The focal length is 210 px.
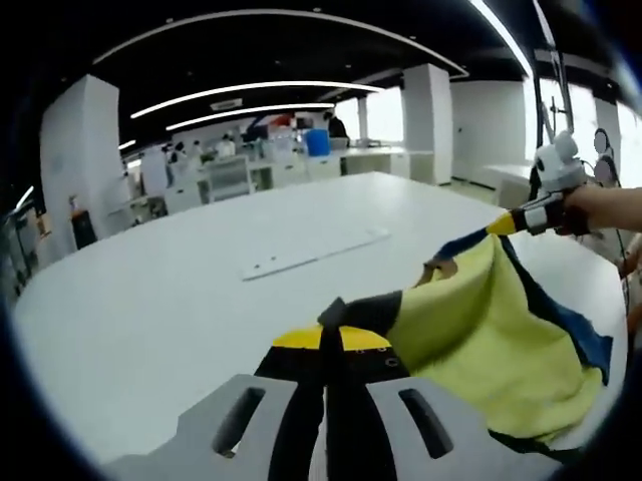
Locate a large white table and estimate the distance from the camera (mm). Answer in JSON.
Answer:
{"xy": [181, 321], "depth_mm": 217}

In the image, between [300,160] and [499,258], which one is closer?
[499,258]

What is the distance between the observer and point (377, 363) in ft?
0.235

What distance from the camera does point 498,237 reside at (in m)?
0.211

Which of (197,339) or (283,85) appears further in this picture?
(283,85)

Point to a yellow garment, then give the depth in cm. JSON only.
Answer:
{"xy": [482, 346], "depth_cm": 15.4}

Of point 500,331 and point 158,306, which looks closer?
point 500,331

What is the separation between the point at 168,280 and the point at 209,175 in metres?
1.852

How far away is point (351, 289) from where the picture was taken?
0.275 meters

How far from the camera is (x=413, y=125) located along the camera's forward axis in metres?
3.810

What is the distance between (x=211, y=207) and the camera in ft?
2.301

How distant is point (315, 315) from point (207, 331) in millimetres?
137

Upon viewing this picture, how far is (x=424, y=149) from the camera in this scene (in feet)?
12.376

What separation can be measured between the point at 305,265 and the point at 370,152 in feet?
9.066

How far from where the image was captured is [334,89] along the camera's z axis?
5.366m

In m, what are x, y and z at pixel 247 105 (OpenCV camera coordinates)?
(-2.510, -3.922, 5.233)

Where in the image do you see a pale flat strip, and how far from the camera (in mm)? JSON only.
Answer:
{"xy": [313, 251], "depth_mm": 373}

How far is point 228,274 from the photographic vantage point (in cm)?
31.8

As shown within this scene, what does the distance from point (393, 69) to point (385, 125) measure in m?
1.616

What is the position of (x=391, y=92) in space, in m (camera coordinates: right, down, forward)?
(1.613, -3.738, 4.510)
